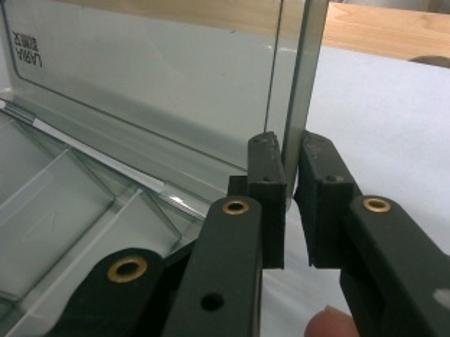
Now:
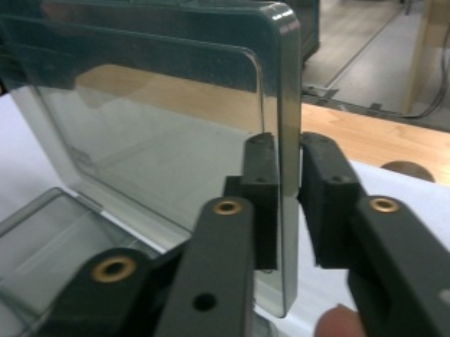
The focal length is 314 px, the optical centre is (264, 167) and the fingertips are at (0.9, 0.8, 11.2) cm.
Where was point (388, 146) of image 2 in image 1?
[411, 39]
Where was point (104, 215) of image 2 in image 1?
[37, 125]
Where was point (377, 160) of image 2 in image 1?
[397, 55]
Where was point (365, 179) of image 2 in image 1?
[383, 74]
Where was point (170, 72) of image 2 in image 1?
out of view
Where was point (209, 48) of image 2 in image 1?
out of view
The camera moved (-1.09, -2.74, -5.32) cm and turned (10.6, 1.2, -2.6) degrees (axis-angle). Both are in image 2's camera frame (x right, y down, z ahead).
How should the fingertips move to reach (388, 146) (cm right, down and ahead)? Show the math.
Match in image 1: (411, 39)
Lens distortion: small
With the camera's turn undone = (411, 39) rotated by (-10.6, -1.2, 2.6) degrees = (400, 110)
Shift in y = 110 - 146 = -36 px
Pixels from centre = 110 - 167 = -57 px
Depth = (focal length * move down - pixels from centre * move ahead) / shift = (314 * (-2.74) - (-57) * (-5.32)) / (-36) = (-860.36 - 303.24) / (-36) = -1163.6 / (-36) = 32.3 cm
Right of the camera ≈ 12.8 cm
Down from the camera ≈ -2.3 cm
Offset = (right, down, depth) - fingertips = (12.8, -2.3, 32.3) - (0.9, 0.8, 11.2) = (11.9, -3.1, 21.1) cm
Between the fingers? no
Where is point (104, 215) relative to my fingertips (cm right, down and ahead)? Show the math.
Match in image 1: (37, 125)
Lens distortion: small
With the camera's turn undone = (37, 125) rotated by (-10.6, -1.2, 2.6) degrees = (30, 173)
Shift in x = 30 - 104 = -74 px
Pixels from centre = 30 - 264 = -234 px
Depth = (focal length * move right - pixels from centre * move ahead) / shift = (314 * (-1.09) - (-234) * (-5.32)) / (-74) = (-342.26 - 1244.88) / (-74) = -1587.14 / (-74) = 21.4 cm
Right of the camera = (x - centre x) * depth / focal length = (104 - 264) * 21.4 / 314 = -10.9 cm
Down from the camera = (y - centre y) * depth / focal length = (215 - 167) * 21.4 / 314 = 3.3 cm
Offset = (right, down, depth) - fingertips = (-10.9, 3.3, 21.4) - (0.9, 0.8, 11.2) = (-11.8, 2.5, 10.2) cm
Between the fingers? no
